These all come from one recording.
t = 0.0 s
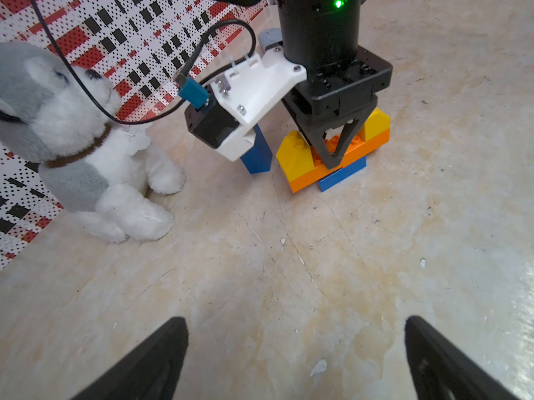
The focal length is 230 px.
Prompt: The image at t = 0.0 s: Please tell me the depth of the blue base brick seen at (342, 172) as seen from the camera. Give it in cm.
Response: 27.3 cm

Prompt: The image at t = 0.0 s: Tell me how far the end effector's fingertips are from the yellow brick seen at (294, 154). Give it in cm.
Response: 17.2 cm

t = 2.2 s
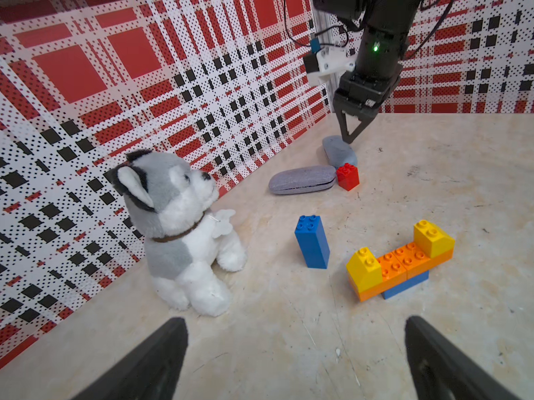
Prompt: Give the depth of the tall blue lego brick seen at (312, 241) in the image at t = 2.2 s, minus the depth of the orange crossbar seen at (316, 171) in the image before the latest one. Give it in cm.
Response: 7.1 cm

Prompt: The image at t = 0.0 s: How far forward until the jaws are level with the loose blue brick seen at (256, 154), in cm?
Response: 23.6 cm

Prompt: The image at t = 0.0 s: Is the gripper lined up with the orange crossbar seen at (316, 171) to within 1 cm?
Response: Nope

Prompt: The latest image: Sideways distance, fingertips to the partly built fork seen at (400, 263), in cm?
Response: 13.2 cm right

